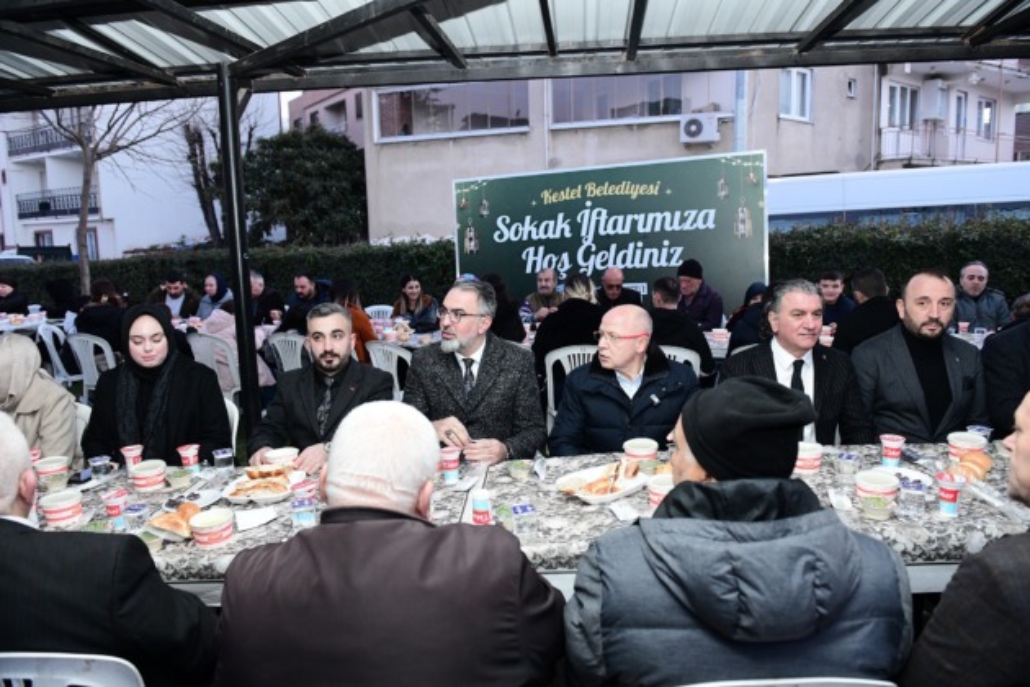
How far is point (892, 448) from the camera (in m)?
2.078
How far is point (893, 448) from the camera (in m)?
2.078
